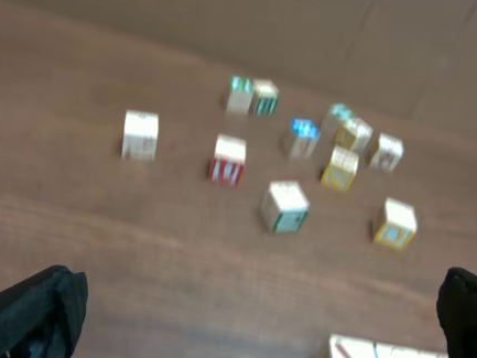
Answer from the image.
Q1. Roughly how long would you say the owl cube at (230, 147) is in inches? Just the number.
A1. 1.8

